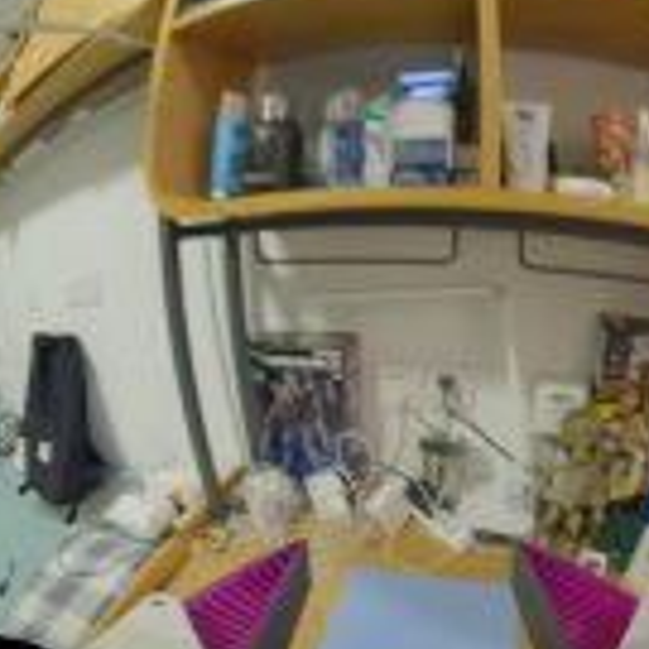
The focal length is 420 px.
How far is it from the surface at [502, 204] over to the surface at [151, 358]? Roughly is fine. Use a full sentence.

The distance of the surface at [502, 204] from the surface at [151, 358] is about 35 in.

Quick one: depth of the surface at [598, 290]? Roughly is fine. Use a full sentence.

By my estimate, the surface at [598, 290] is 23 in from the camera.

How far does the camera sit from the surface at [502, 204]? Roughly is fine. Use a full sentence.

The depth of the surface at [502, 204] is 14 in.

checking depth order, the surface at [612, 425] or the surface at [151, 358] nearer the camera? Use a full sentence.

Between the surface at [612, 425] and the surface at [151, 358], the one that comes first in depth is the surface at [612, 425].

For the log: distance between the surface at [319, 627] and the surface at [598, 290]? Roughly is fine. Use a full sentence.

The distance from the surface at [319, 627] to the surface at [598, 290] is 27 in.

Work out how far the surface at [319, 627] is from the camera's viewpoint. Roughly is fine. Use a full sentence.

The surface at [319, 627] is at a depth of 19 in.

